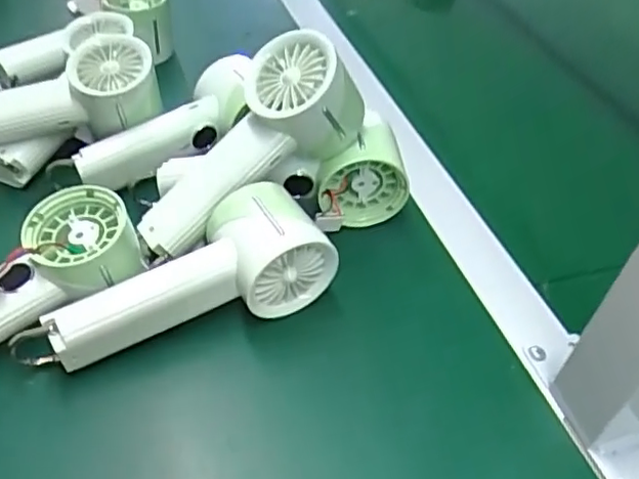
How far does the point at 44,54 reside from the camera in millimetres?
516

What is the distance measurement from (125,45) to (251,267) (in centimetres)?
22.1

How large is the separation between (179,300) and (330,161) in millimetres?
145

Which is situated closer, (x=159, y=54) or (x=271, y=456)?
(x=271, y=456)

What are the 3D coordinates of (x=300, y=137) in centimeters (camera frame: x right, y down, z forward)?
(-1.2, -6.5, 40.8)

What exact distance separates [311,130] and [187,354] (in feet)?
0.526

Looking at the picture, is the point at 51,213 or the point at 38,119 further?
the point at 38,119

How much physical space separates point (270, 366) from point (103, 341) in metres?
0.112

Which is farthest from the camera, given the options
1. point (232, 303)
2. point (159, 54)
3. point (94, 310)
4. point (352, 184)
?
point (159, 54)

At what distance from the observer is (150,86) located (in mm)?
457

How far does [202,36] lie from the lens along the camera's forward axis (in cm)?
108.8

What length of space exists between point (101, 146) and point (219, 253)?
0.151 meters

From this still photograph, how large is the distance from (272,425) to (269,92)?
0.219 metres

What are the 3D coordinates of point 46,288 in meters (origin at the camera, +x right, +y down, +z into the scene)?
(-0.162, 0.029, 0.362)

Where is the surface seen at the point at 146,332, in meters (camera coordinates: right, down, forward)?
(-0.103, 0.055, 0.370)

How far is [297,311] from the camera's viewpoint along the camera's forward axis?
411 mm

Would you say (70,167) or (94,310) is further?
(70,167)

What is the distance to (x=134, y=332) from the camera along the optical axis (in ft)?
1.192

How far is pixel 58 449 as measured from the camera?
1.217 ft

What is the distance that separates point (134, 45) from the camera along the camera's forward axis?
466mm

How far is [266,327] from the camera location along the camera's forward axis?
1.329 feet

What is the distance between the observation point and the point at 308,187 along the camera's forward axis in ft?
1.493

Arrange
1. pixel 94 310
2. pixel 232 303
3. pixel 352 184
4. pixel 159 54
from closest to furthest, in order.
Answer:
1. pixel 94 310
2. pixel 232 303
3. pixel 352 184
4. pixel 159 54
